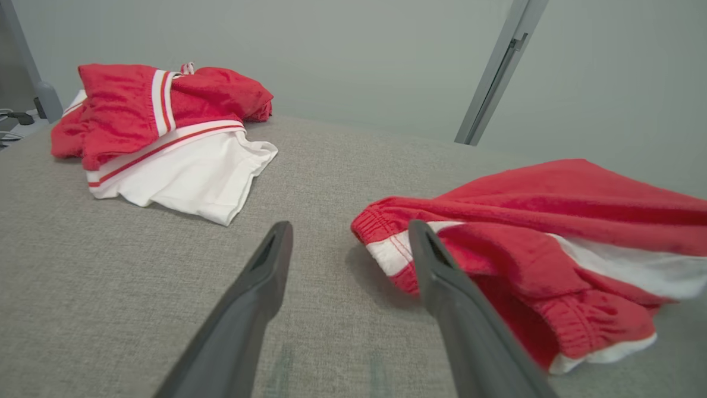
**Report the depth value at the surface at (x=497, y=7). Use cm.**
56.2 centimetres

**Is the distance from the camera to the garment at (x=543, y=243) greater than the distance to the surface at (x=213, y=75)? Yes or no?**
no

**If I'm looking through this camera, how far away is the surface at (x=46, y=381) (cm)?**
12.3 centimetres

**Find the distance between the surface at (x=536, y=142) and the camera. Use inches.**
29.3 inches

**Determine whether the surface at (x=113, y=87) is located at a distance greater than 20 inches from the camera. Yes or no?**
no

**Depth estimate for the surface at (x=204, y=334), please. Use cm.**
6.3 centimetres

